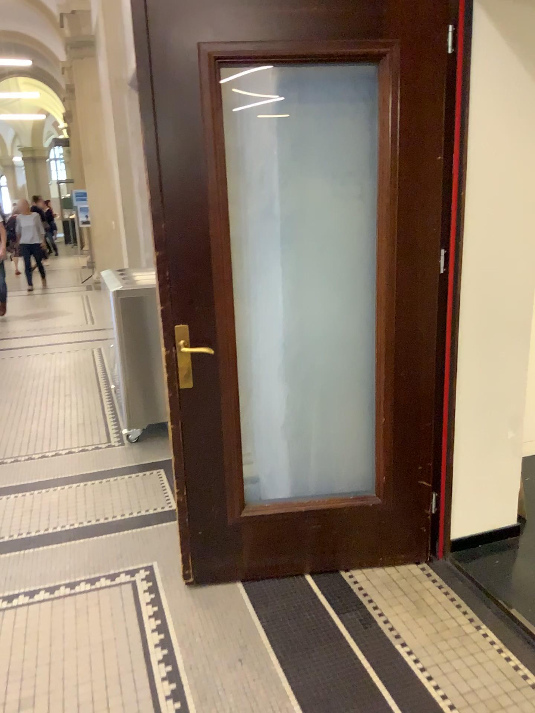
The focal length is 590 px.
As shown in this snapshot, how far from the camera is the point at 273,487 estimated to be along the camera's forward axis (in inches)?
108

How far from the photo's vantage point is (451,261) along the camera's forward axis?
2.21m

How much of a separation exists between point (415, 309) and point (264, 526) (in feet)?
3.38

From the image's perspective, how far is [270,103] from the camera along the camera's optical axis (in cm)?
224

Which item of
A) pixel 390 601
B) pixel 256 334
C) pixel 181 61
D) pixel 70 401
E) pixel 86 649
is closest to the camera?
pixel 181 61

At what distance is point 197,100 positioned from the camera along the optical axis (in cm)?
193

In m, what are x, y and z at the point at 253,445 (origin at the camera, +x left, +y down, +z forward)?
(0.07, 0.43, 2.81)

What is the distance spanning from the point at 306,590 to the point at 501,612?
72cm

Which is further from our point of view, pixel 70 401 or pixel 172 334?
pixel 70 401

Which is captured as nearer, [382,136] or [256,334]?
[382,136]

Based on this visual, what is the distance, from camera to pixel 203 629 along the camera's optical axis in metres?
2.16

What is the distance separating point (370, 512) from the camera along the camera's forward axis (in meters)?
2.40

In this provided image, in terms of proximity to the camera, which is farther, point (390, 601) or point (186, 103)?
point (390, 601)

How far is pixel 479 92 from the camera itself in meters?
2.07

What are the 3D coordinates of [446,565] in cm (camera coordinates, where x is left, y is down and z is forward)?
(-73, 88, 246)

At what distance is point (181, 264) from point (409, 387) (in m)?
0.99

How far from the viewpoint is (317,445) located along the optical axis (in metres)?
2.55

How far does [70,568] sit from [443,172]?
2.20 m

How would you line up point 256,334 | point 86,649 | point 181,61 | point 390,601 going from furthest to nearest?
point 256,334
point 390,601
point 86,649
point 181,61

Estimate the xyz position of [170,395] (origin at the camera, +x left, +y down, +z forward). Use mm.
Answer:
(361, 151, 2170)

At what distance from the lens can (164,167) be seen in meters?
1.99

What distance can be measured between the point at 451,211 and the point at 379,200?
288 millimetres

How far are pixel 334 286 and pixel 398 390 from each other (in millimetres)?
484
